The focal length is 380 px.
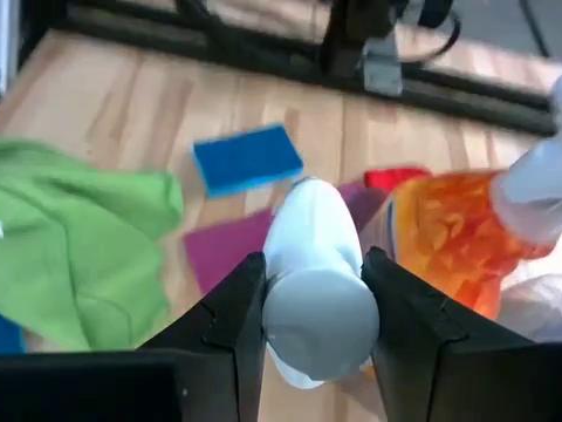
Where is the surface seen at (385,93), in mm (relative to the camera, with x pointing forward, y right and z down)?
(490, 135, -152)

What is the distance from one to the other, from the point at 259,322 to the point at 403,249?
0.15m

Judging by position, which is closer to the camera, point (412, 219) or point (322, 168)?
point (412, 219)

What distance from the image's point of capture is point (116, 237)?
0.33 m

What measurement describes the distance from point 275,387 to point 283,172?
0.20 meters

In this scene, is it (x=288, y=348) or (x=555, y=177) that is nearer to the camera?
(x=288, y=348)

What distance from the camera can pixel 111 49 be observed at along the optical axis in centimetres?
46.4

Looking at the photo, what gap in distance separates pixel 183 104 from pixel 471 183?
34.4cm

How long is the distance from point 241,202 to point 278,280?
30.7 cm

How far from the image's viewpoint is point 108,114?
41.4 centimetres

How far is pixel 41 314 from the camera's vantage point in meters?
0.28

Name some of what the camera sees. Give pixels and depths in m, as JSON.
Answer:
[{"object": "white bottle", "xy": [313, 281], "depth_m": 0.083}]

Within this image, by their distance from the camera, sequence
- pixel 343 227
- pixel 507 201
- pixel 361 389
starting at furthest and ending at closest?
pixel 361 389
pixel 507 201
pixel 343 227

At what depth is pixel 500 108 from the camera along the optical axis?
1.710ft

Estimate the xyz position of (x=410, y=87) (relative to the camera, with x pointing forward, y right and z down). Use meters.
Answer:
(0.505, 0.173, -0.165)

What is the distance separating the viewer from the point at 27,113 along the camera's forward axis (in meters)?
0.40

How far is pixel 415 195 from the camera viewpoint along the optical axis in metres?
0.22

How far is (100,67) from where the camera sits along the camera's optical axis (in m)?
0.45
